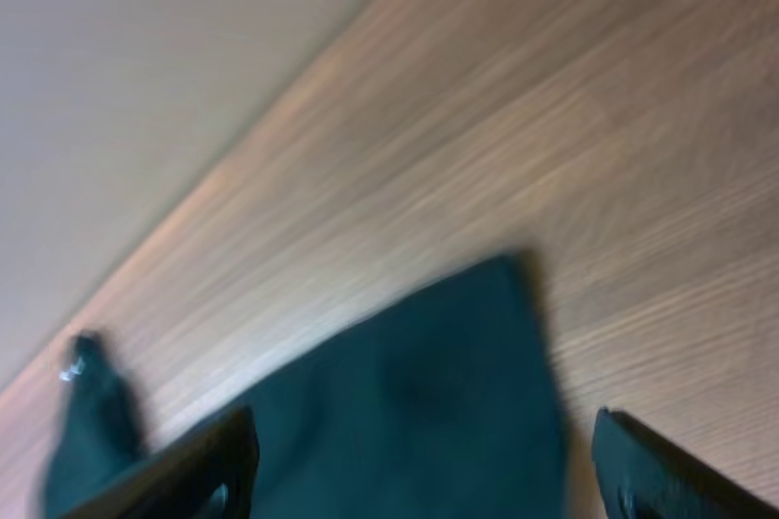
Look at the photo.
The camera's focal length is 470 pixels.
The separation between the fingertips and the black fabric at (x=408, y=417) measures 15.8 cm.
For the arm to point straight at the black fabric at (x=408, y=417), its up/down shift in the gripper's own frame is 10.6 cm down.
